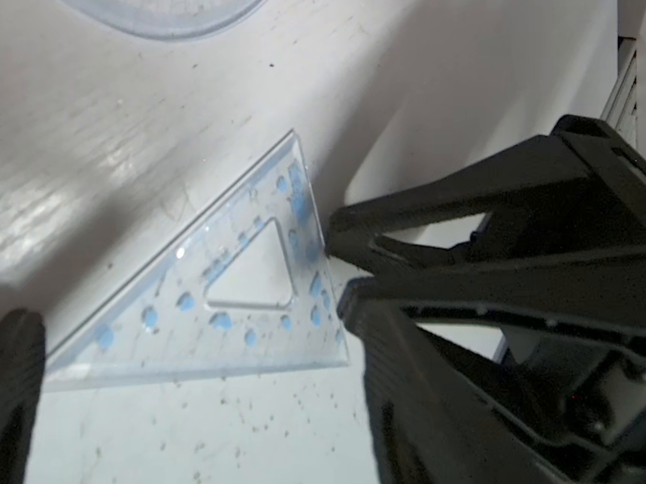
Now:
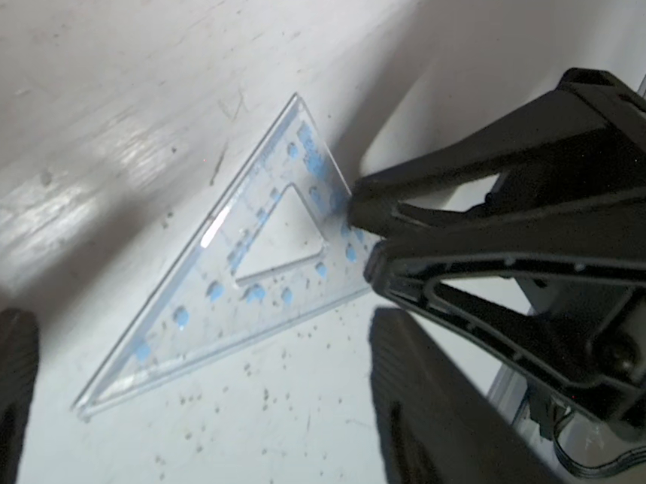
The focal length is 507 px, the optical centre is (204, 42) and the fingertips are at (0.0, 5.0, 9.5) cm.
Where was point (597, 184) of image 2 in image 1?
[577, 237]
